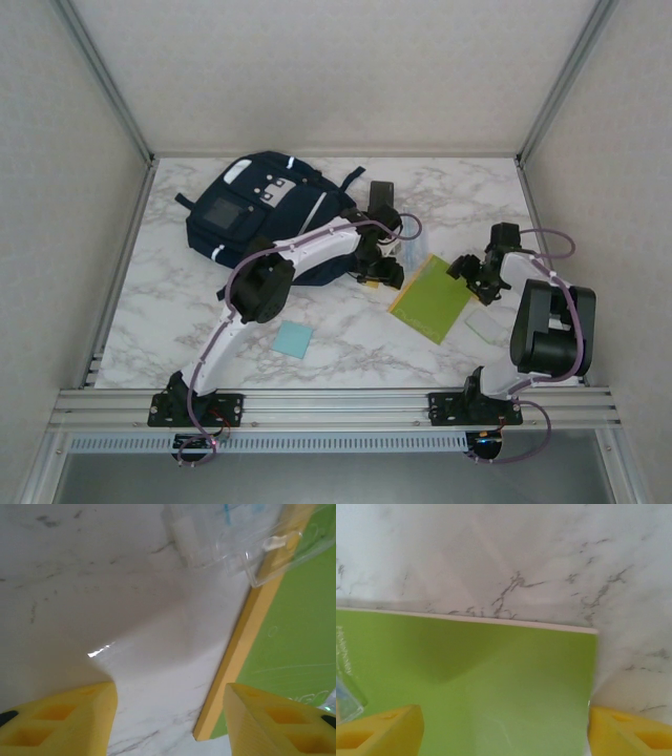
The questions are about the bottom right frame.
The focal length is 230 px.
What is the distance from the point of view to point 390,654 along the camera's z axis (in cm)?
11.4

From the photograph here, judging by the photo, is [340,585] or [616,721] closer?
[616,721]

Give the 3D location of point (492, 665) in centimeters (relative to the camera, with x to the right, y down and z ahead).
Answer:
(-0.5, 1.5, 9.7)

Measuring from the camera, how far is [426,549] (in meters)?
0.09

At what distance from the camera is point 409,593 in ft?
0.34

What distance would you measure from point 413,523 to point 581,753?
0.12 meters

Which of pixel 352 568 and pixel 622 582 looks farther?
pixel 352 568

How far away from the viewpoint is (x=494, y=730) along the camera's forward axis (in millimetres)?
110

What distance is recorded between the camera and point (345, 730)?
0.07 metres

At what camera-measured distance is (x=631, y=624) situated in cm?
7.7

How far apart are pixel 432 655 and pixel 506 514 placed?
0.07 m

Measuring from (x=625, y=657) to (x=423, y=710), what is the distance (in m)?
0.10

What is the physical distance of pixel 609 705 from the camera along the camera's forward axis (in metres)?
0.09

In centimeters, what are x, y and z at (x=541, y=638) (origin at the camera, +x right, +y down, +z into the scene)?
(1.4, 0.3, 8.7)

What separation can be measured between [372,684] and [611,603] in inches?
4.92

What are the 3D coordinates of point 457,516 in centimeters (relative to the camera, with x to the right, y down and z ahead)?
(-1.7, -4.3, 8.5)

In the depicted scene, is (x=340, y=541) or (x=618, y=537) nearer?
(x=618, y=537)

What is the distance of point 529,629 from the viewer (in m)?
0.09

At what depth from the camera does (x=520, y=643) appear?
0.296ft

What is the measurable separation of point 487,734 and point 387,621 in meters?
0.07
